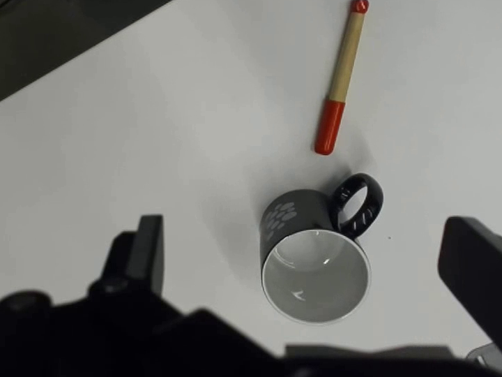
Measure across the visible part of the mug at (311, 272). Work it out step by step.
Actual span ≈ 12.2 cm
Edges: (303, 322), (324, 193)
Span in pixels = √((324 - 303)² + (322 - 193)²) = 131 px
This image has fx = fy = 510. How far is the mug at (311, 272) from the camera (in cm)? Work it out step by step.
Depth = focal length · actual span / span in pixels = 510 · 12.2 / 131 = 47.5 cm
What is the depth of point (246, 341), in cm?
9.2
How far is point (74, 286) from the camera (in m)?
0.558
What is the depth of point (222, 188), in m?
0.508
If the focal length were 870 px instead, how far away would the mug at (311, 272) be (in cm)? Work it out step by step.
Depth = focal length · actual span / span in pixels = 870 · 12.2 / 131 = 81.0 cm
